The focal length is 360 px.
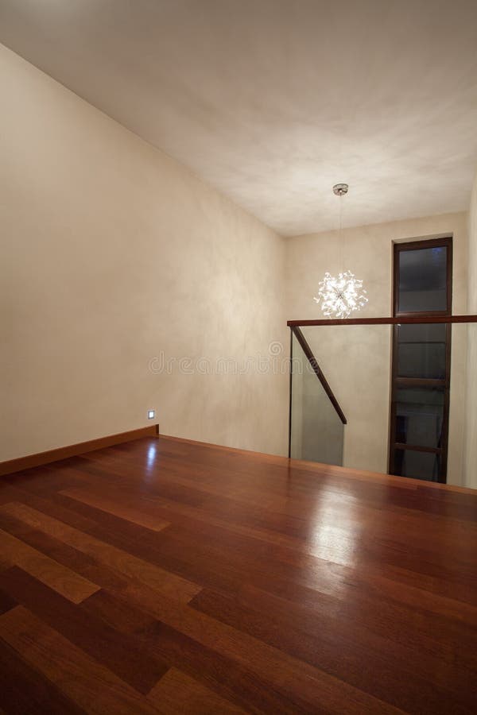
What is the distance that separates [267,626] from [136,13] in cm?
262

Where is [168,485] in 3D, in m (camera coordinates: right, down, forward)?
(-0.38, 0.70, 1.94)

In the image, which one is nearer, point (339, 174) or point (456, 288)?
point (339, 174)

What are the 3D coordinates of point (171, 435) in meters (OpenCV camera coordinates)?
(-0.59, 0.69, 3.14)

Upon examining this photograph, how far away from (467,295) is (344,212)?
1.74 meters

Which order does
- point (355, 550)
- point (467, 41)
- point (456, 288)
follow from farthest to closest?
1. point (456, 288)
2. point (467, 41)
3. point (355, 550)

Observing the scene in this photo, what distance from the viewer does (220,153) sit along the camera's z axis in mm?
3039

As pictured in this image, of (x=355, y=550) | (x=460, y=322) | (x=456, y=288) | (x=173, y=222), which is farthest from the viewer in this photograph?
(x=456, y=288)

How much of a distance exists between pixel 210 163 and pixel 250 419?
2794mm

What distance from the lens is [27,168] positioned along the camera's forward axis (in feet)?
6.75

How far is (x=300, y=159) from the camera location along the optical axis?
310 cm

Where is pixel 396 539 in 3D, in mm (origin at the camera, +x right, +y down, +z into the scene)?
(617, 711, 1395)

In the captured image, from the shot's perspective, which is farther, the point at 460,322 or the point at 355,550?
the point at 460,322

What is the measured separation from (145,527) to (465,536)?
130 cm

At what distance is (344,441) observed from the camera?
4023mm

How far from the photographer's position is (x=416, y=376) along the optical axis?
10.8 ft

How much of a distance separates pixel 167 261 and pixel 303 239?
112 inches

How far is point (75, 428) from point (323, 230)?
13.7 ft

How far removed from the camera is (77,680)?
32.0 inches

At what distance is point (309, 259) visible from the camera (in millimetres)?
5219

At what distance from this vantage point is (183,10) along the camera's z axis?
1751 millimetres

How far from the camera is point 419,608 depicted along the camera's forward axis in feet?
3.35
